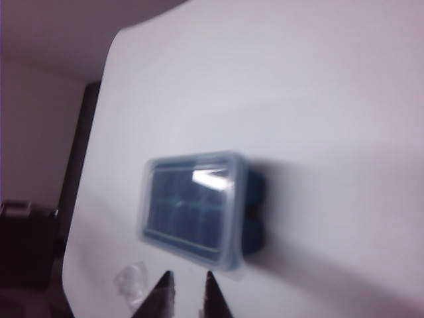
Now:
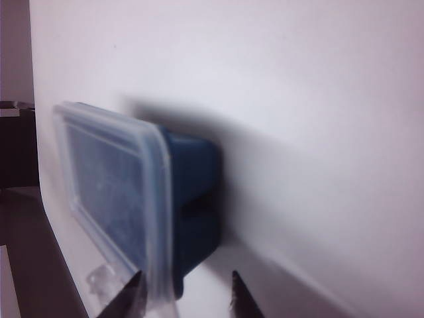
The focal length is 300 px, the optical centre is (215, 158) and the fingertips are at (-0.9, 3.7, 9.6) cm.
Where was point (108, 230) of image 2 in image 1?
[179, 234]
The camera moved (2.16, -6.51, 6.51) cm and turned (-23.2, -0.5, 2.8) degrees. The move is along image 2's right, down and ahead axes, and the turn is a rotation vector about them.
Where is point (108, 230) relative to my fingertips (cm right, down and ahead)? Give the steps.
In image 1: (179, 234)
Lens distortion: small
With the camera's turn undone = (179, 234) rotated by (23.2, 0.5, -2.8) degrees = (183, 112)
Disparity in y = 112 − 230 = -118 px
Pixels from centre = 112 − 158 = -46 px
Depth = (focal length × move down − pixels from centre × move ahead) ÷ disparity = (300 × (-6.51) − (-46) × 6.51) ÷ (-118) = (-1953 − (-299.46)) ÷ (-118) = -1653.54 ÷ (-118) = 14.0 cm
Right of the camera = (x − centre x) × depth ÷ focal length = (108 − 215) × 14.0 ÷ 300 = -5.0 cm
Down from the camera = (y − centre y) × depth ÷ focal length = (230 − 158) × 14.0 ÷ 300 = 3.4 cm
Offset = (right, down, depth) − fingertips = (-5.0, 3.4, 14.0) − (-0.9, 3.7, 9.6) = (-4.1, -0.3, 4.4) cm
Would closing now pinch that exact spot? no
